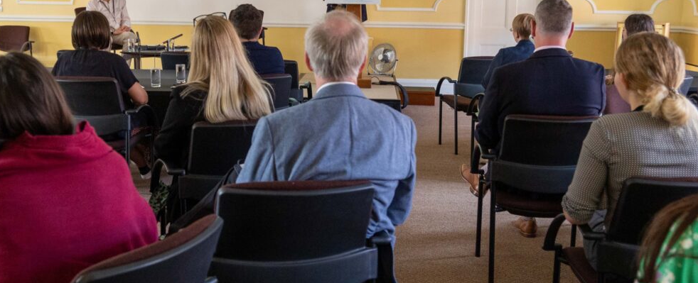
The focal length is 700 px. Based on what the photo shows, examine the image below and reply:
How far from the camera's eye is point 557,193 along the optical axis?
2.96m

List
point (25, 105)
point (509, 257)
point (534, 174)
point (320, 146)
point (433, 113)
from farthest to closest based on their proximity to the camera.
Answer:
1. point (433, 113)
2. point (509, 257)
3. point (534, 174)
4. point (320, 146)
5. point (25, 105)

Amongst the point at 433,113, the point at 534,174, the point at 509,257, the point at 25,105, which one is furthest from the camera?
the point at 433,113

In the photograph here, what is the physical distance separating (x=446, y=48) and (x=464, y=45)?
0.76 feet

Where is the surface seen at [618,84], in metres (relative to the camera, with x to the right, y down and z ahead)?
(0.91, -0.19, 2.36)

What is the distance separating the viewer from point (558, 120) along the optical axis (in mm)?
2778

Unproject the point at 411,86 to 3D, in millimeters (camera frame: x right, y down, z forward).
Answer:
(777, -695, 8763)

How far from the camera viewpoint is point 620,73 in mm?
2323

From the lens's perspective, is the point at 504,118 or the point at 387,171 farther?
the point at 504,118

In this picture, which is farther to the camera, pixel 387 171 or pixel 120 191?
pixel 387 171

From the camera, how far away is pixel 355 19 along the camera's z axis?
7.16 feet

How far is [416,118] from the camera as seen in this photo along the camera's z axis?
7.28 meters

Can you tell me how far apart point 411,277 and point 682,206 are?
88.2 inches

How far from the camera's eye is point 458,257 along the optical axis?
3.53 metres

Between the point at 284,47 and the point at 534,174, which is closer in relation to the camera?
the point at 534,174

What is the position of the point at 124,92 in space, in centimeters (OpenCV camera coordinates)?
(-131, -29, 406)

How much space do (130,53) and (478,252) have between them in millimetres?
3903

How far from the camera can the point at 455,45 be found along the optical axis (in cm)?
872

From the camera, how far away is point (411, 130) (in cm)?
209

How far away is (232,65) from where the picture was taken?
113 inches

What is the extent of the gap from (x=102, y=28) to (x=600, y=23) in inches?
256

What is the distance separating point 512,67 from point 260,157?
1.63 metres

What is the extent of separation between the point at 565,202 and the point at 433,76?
21.4ft
